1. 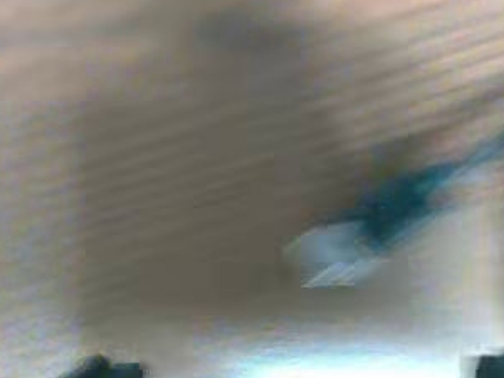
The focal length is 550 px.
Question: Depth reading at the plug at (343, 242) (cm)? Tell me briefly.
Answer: 15.4 centimetres, roughly.

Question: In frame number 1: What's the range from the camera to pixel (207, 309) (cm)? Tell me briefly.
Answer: Roughly 15.1 centimetres from the viewpoint.

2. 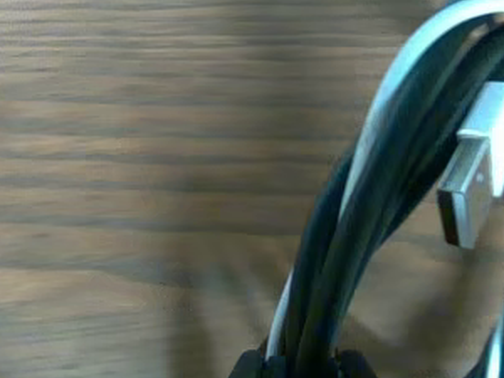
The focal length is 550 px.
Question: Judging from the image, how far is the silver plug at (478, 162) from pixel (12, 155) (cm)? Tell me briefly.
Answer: ~16.5 centimetres

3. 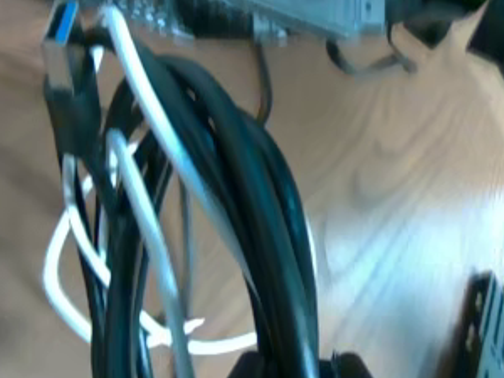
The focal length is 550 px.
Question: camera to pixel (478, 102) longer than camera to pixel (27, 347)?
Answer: Yes

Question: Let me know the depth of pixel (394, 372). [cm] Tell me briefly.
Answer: Approximately 42.3 centimetres.

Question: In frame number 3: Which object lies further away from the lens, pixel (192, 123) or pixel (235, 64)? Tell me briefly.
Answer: It's pixel (235, 64).

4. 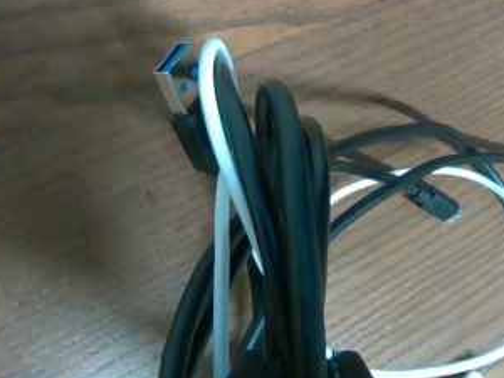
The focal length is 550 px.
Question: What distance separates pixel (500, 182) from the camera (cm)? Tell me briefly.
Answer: 24.1 centimetres.

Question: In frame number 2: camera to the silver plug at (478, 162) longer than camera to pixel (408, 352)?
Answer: No

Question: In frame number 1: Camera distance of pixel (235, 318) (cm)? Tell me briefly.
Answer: Maybe 15.1 centimetres.

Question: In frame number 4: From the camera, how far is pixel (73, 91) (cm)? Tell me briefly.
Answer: Somewhere near 19.7 centimetres.

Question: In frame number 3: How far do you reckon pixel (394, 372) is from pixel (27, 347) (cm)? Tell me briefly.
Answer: About 28.7 centimetres.

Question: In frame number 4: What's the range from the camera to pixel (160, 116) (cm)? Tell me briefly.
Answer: Depth: 20.4 centimetres.

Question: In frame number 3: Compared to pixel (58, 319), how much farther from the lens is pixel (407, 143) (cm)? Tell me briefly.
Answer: 33.1 centimetres, approximately.

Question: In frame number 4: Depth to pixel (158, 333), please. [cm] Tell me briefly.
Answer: Somewhere near 19.3 centimetres.

